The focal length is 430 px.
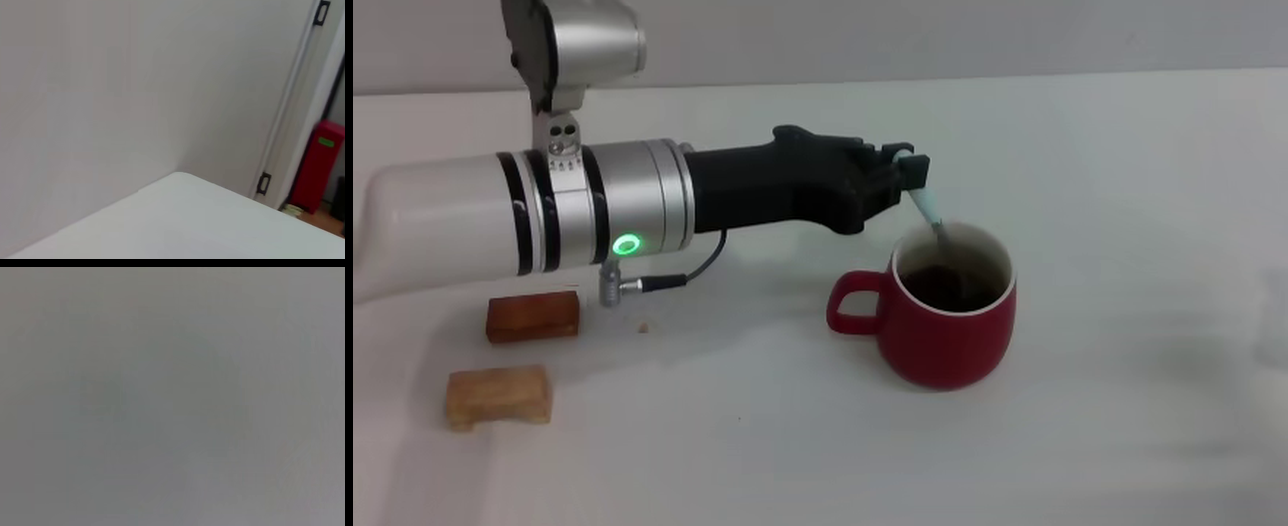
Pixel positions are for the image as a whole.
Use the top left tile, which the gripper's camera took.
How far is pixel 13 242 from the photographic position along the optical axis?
0.435m

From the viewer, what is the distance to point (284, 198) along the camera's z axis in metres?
2.556

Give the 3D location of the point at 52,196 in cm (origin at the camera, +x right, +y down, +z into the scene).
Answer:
(-12.7, 7.1, 46.6)

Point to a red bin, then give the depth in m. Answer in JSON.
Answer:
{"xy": [317, 167], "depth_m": 2.575}

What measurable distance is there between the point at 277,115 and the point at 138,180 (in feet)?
2.975

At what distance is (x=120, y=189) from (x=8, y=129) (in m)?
0.252

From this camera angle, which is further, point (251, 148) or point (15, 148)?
point (251, 148)

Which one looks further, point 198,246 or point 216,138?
point 216,138

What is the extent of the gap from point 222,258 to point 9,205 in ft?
0.850

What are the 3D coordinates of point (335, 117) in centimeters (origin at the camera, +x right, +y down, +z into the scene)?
(102.1, -7.2, 272.3)

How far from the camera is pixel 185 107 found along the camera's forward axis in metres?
0.708

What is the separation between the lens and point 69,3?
0.381 metres

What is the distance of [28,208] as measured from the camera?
1.435 feet

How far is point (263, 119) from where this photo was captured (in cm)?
128.0

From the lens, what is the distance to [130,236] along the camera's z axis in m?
0.529

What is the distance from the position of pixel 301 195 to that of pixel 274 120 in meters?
1.370

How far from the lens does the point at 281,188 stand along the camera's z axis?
2255 millimetres
